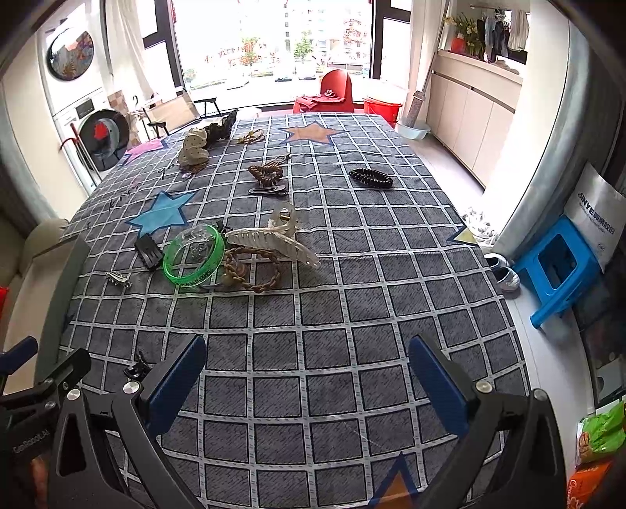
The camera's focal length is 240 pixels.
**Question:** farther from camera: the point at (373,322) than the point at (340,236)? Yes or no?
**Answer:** No

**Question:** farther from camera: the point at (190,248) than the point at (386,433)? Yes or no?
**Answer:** Yes

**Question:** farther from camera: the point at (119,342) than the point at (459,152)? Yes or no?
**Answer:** No

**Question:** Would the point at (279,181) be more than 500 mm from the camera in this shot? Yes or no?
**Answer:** No

